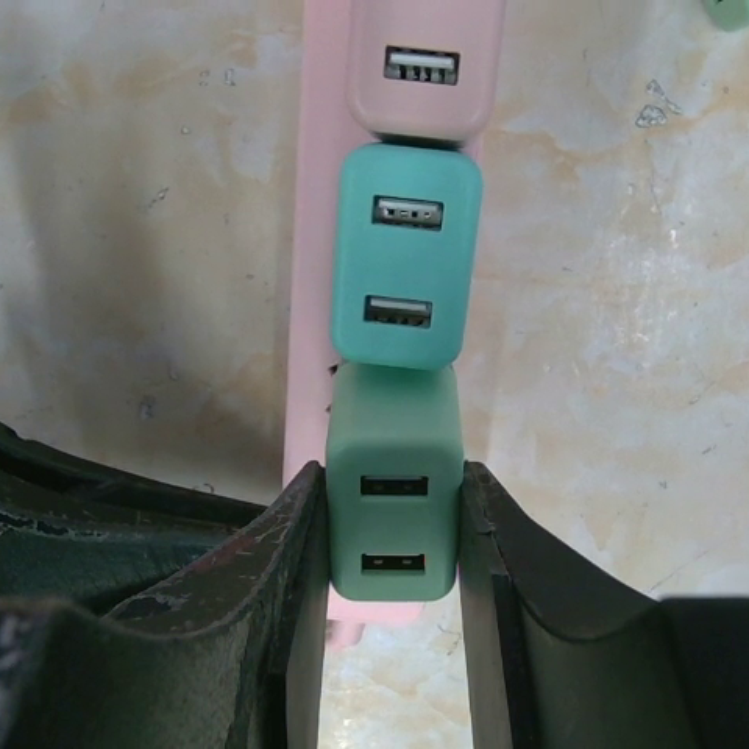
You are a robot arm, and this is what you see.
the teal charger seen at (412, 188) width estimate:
25 mm.
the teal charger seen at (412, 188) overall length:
40 mm.
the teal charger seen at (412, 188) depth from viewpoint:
119 mm.
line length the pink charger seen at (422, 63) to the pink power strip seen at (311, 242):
63 mm.
